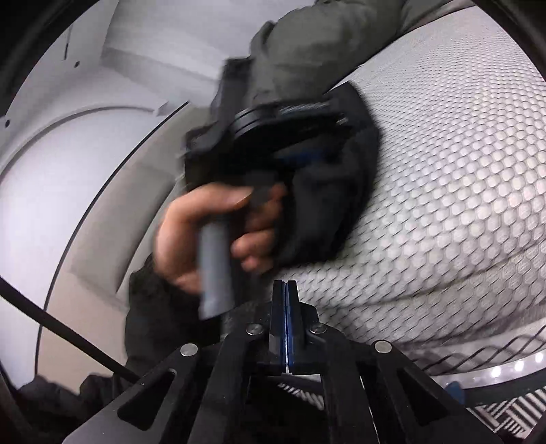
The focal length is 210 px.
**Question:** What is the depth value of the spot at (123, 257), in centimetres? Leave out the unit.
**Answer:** 100.4

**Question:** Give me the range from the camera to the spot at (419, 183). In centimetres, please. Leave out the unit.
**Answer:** 12.9

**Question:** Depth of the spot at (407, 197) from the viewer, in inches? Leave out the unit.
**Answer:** 5.3

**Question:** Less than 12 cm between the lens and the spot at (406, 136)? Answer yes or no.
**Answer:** No.

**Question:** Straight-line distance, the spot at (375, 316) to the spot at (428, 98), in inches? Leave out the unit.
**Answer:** 9.2

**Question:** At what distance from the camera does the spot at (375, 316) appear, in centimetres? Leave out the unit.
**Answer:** 11.6

